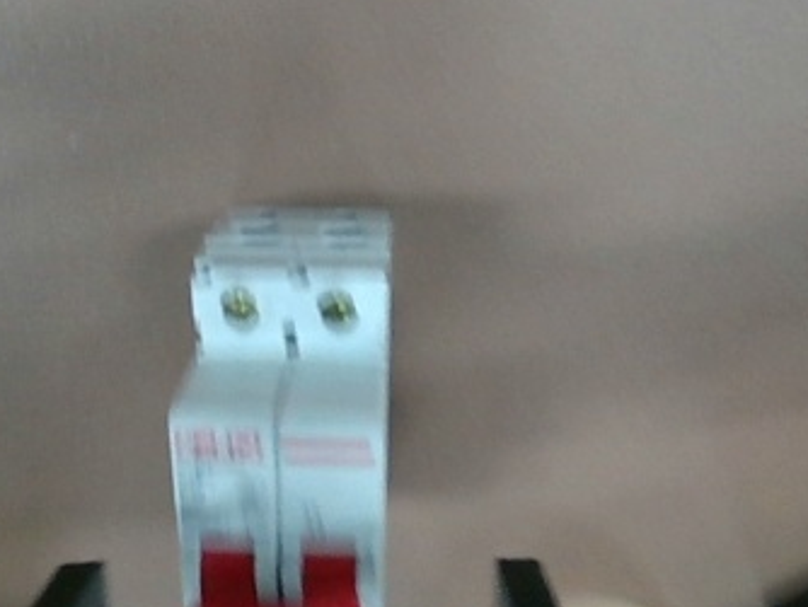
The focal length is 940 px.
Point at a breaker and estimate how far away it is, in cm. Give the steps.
Pixel: (284, 436)
Endpoints: (168, 434), (388, 434)
Span in pixels = 388 - 168 = 220 px
Physical span ≈ 3.7 cm
Depth = focal length × physical span / span in pixels = 940 × 3.7 / 220 = 15.8 cm
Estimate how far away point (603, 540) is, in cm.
23.6
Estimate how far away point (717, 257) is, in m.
0.208
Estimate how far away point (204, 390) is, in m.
0.165
